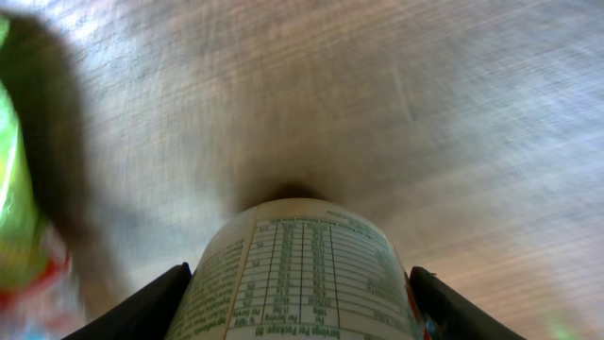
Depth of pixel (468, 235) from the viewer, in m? It's roughly 0.127 m from the lens.
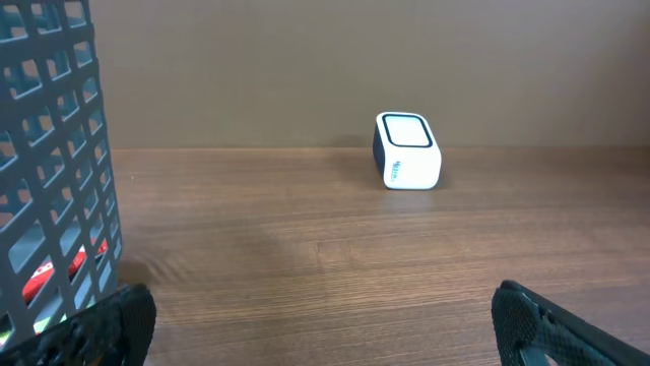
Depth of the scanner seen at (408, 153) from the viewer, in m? It's roughly 0.498 m from the lens.
